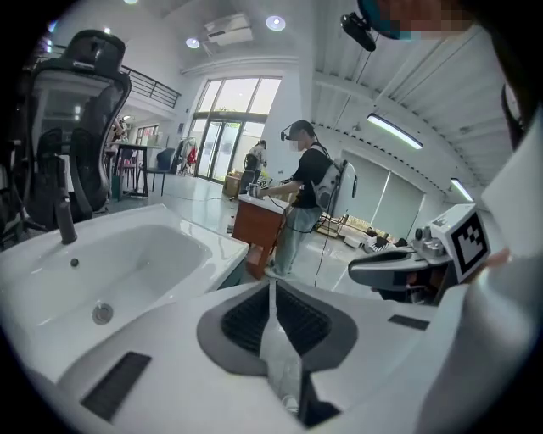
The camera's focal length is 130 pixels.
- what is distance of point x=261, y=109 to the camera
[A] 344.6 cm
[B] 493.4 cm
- [A] 344.6 cm
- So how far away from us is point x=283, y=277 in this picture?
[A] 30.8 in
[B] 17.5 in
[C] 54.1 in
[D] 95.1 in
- [C] 54.1 in
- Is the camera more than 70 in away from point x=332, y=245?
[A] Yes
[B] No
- [A] Yes
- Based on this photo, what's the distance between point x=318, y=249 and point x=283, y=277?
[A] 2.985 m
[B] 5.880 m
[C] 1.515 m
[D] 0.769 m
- [C] 1.515 m
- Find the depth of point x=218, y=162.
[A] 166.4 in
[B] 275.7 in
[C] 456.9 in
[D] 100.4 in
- [A] 166.4 in
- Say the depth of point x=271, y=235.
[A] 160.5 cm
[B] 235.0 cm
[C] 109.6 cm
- [C] 109.6 cm
